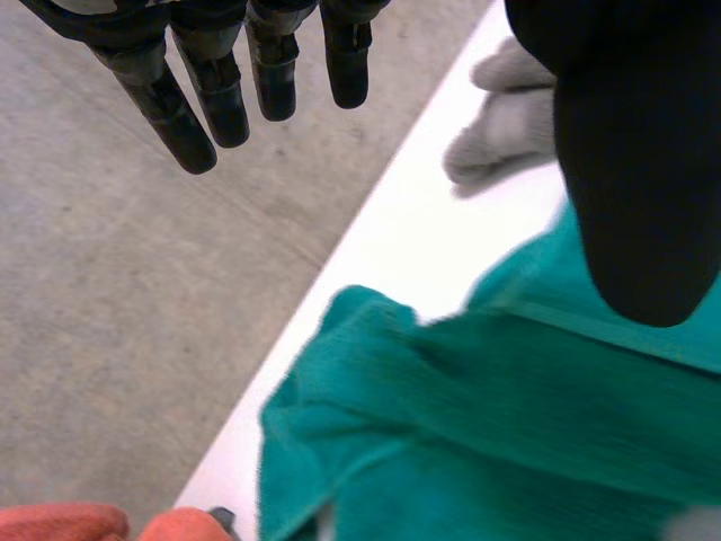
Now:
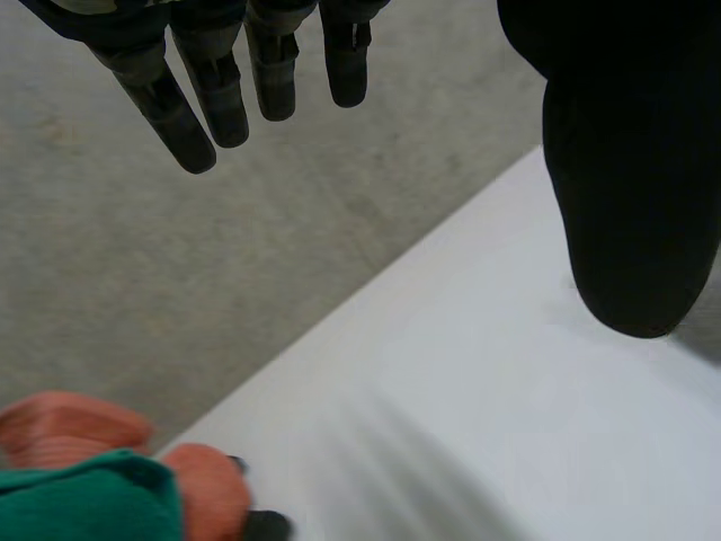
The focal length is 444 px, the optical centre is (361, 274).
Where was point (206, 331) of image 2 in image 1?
[164, 388]
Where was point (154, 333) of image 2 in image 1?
[108, 409]
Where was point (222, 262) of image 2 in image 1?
[154, 312]
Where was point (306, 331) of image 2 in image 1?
[270, 351]
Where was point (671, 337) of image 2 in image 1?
hidden
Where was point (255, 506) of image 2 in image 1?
out of view
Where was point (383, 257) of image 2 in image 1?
[322, 250]
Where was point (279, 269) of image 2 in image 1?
[218, 299]
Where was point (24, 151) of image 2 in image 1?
out of view
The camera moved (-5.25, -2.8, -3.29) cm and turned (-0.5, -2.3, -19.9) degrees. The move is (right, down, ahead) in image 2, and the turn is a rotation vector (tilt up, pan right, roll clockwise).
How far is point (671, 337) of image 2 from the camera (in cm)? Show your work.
Match in image 1: hidden, so can't triangulate
Depth by eye ≈ 29.7 cm
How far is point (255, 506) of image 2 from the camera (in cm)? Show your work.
Match in image 1: out of view, so can't triangulate
Depth by eye ≈ 39.3 cm
